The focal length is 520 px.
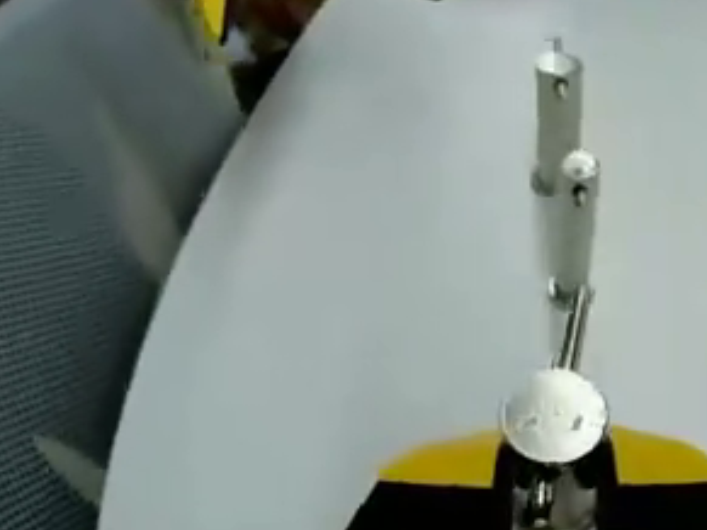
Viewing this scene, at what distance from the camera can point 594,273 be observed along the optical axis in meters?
0.187

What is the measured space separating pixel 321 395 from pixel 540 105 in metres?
0.144

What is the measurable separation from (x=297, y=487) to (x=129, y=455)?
78 mm

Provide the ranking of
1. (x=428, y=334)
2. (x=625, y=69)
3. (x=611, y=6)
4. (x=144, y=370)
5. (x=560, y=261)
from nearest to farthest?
(x=560, y=261) < (x=428, y=334) < (x=144, y=370) < (x=625, y=69) < (x=611, y=6)

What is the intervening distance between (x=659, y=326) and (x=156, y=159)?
28.4cm

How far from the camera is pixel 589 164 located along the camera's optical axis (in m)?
0.138

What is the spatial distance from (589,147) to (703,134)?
2.66 inches

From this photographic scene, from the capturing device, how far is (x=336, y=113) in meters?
0.317

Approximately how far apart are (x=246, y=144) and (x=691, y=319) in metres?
0.266

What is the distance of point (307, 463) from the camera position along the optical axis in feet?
0.557

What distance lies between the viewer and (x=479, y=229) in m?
0.219

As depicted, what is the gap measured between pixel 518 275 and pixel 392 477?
12.9cm

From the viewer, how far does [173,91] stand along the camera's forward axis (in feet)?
1.022

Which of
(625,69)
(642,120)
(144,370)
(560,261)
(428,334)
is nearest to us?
(560,261)

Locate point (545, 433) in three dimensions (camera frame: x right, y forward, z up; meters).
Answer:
(0.037, 0.097, -0.036)

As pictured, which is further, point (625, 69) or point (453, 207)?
point (625, 69)

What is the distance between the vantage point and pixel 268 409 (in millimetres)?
188

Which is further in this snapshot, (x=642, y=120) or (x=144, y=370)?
(x=642, y=120)

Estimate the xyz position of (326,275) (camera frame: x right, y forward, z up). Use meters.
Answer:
(-0.012, 0.224, -0.005)

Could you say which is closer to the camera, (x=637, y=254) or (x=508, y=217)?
(x=637, y=254)

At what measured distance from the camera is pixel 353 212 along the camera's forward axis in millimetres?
248

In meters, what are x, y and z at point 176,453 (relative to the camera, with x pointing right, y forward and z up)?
(-0.074, 0.185, -0.072)

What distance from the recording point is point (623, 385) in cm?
15.3
